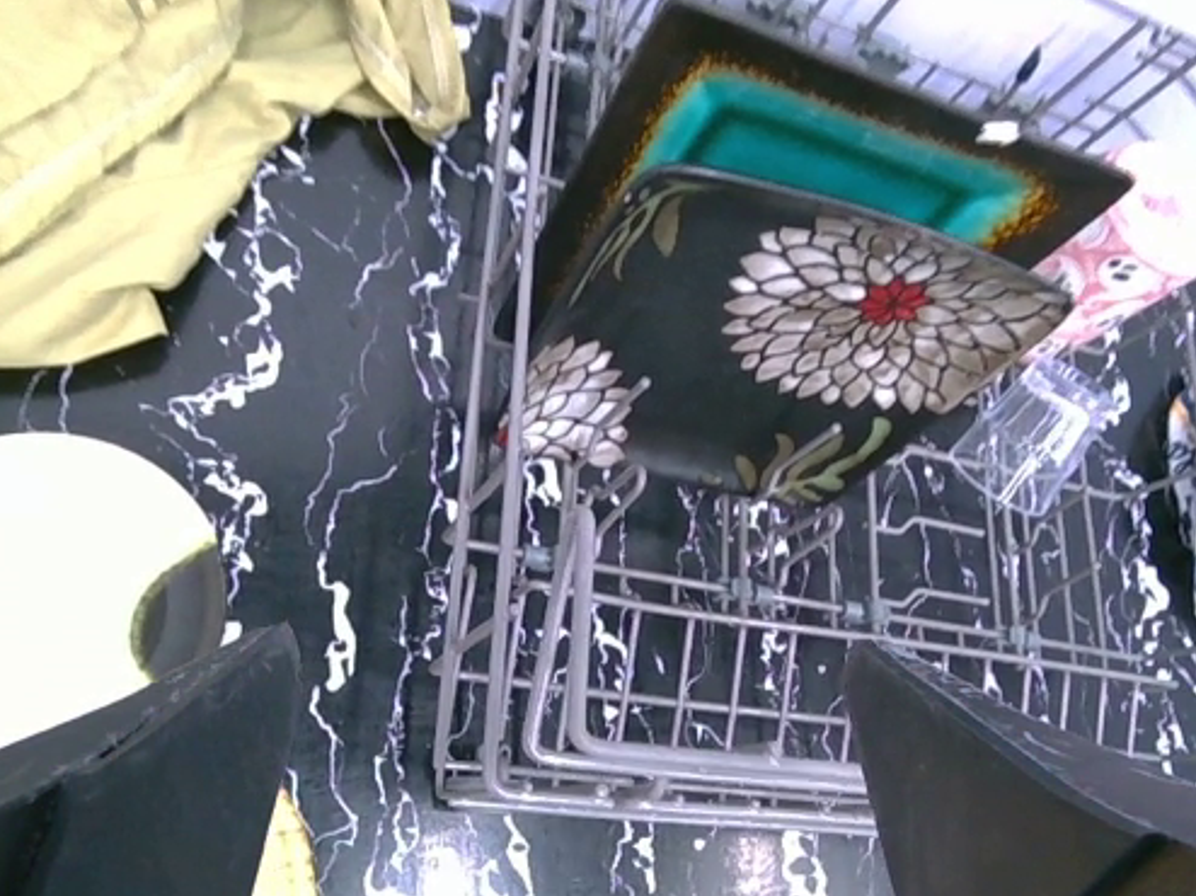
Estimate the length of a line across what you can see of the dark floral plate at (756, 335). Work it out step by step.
Real size ≈ 19.0 cm
Edges: (560, 302), (987, 379)
Size in pixels = √((987 − 560)² + (379 − 302)²) = 434 px
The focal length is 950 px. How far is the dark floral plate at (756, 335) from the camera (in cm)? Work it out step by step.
Distance = focal length × real size ÷ size in pixels = 950 × 19.0 ÷ 434 = 41.6 cm
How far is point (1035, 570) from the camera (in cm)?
62.5
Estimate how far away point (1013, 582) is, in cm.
60.9
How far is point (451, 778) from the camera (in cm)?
45.5
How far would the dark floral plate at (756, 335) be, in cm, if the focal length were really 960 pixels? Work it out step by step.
Distance = focal length × real size ÷ size in pixels = 960 × 19.0 ÷ 434 = 42.0 cm
